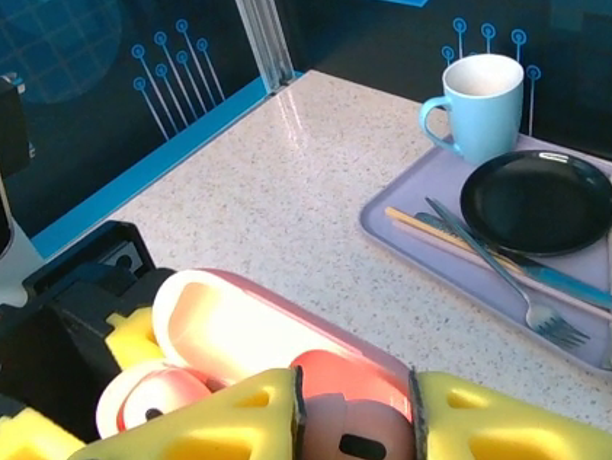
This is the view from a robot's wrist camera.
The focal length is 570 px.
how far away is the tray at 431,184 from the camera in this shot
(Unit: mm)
Around 626mm.
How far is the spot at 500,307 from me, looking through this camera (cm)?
Roughly 49.8cm from the viewpoint.
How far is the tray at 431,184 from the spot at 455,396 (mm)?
It's about 564mm.
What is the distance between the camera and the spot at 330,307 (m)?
I'd say 0.548m.
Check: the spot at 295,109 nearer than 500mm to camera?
no
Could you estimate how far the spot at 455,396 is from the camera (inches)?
3.1in.
